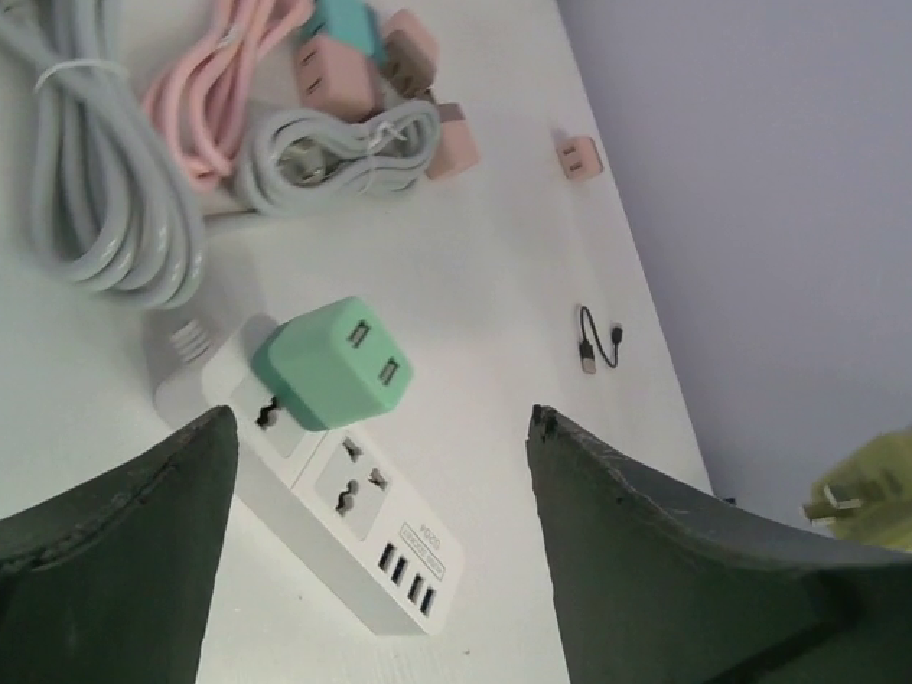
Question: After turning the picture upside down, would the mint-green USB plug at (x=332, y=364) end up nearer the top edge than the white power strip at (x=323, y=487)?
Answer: No.

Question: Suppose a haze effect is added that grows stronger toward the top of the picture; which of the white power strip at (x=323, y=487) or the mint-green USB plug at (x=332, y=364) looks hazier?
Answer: The mint-green USB plug.

